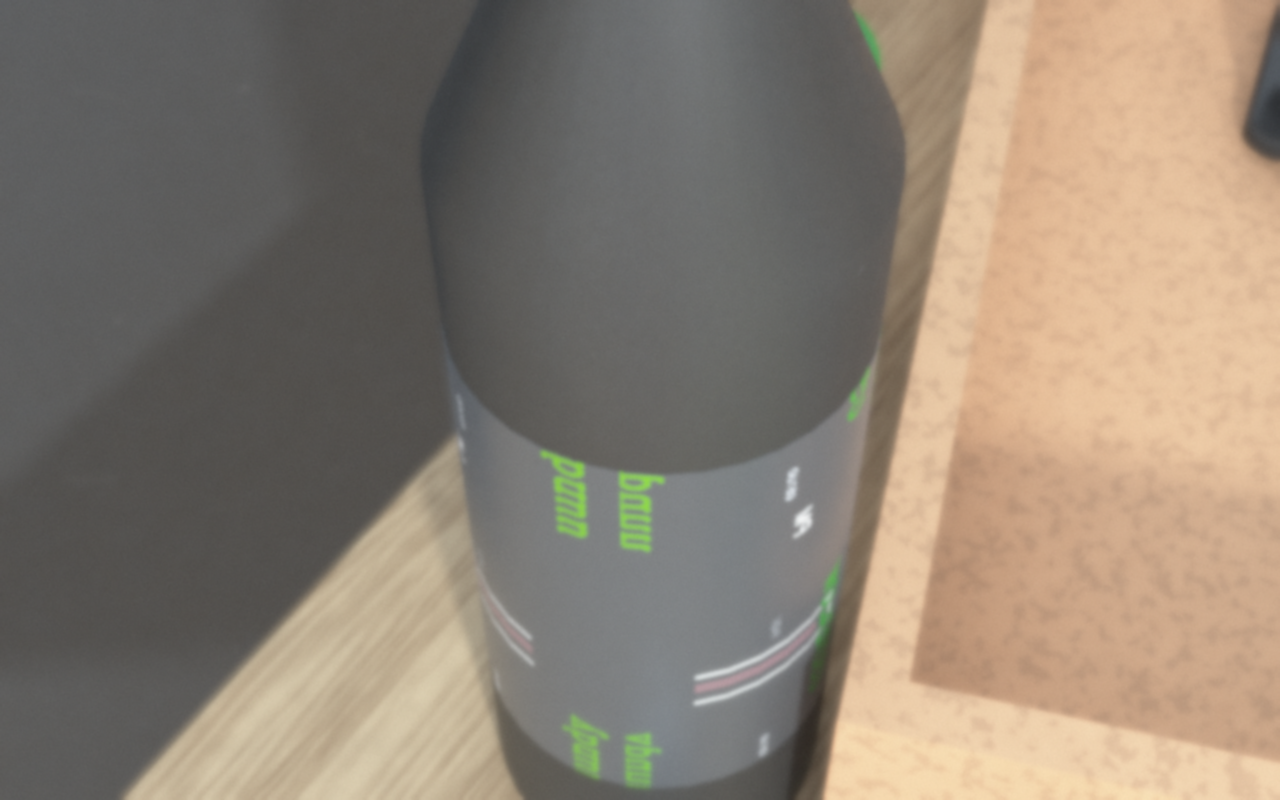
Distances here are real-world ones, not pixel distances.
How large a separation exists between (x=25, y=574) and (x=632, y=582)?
1.387 feet

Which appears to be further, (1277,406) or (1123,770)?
(1277,406)

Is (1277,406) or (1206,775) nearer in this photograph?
(1206,775)

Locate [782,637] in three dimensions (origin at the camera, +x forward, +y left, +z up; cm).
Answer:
(33.4, -2.7, -4.5)

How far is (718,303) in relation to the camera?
251mm

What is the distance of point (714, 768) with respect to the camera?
0.363 meters

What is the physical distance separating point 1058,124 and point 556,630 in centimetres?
28.8

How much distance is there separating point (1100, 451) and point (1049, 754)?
150mm

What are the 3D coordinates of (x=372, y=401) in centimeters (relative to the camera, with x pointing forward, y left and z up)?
(82.8, 12.6, -0.1)

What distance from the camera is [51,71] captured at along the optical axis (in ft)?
1.824

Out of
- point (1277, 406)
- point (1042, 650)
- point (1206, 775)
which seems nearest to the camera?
point (1206, 775)

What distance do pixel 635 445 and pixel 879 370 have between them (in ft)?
0.733

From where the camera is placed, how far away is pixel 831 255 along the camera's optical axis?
0.838 ft

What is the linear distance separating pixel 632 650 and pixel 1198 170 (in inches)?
11.39

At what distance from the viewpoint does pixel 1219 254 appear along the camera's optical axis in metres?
0.507

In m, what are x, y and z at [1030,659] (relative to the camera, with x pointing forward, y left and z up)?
(0.424, -0.094, -0.062)

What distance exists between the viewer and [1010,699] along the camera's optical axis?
417 mm

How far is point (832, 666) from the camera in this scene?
1.408 feet

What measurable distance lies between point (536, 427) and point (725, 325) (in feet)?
0.137

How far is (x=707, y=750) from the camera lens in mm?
355

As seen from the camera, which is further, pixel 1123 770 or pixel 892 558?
pixel 892 558

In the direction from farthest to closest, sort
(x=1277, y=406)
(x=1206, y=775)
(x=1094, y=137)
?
(x=1094, y=137) > (x=1277, y=406) > (x=1206, y=775)

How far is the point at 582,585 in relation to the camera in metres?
0.310
